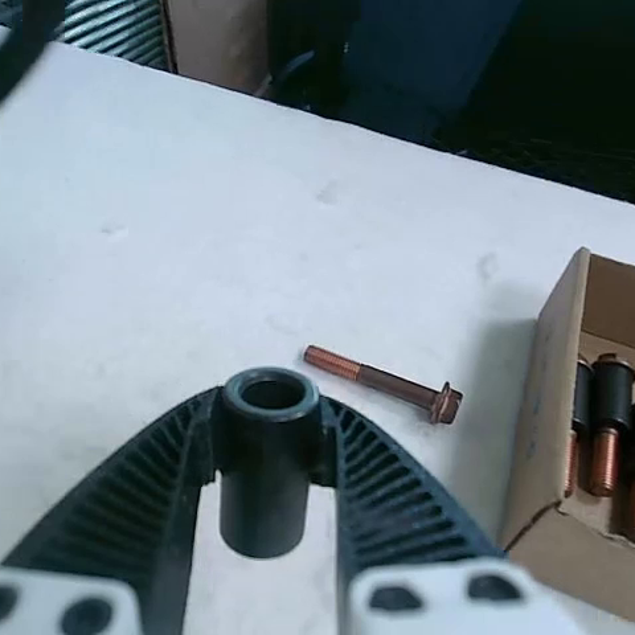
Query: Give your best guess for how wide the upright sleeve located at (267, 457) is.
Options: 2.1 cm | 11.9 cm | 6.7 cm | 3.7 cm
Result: 2.1 cm
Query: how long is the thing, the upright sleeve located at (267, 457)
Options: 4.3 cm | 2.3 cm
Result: 4.3 cm
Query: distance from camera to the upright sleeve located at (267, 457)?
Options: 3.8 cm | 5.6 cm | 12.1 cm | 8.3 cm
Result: 12.1 cm
